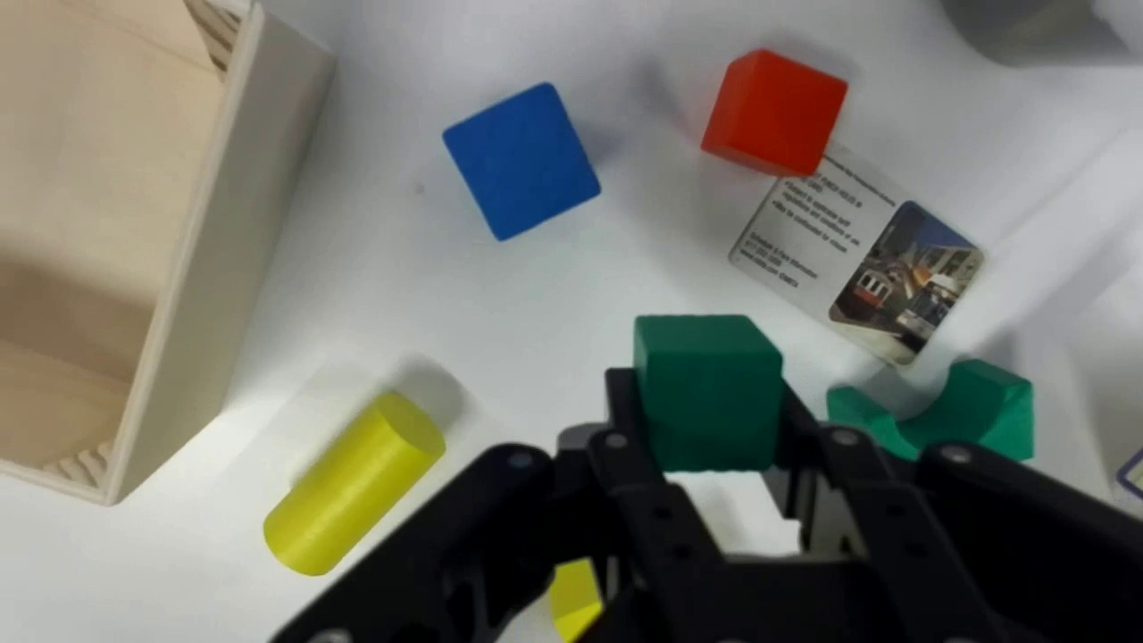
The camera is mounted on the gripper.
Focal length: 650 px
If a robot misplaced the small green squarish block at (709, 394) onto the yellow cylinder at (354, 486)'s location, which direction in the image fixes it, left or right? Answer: right
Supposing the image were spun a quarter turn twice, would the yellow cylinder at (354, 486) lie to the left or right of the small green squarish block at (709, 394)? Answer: right
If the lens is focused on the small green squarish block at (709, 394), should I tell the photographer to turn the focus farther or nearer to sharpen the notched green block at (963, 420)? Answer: farther
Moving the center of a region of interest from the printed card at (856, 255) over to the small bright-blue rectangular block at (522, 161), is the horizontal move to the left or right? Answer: left
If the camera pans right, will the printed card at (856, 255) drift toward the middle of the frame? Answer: yes
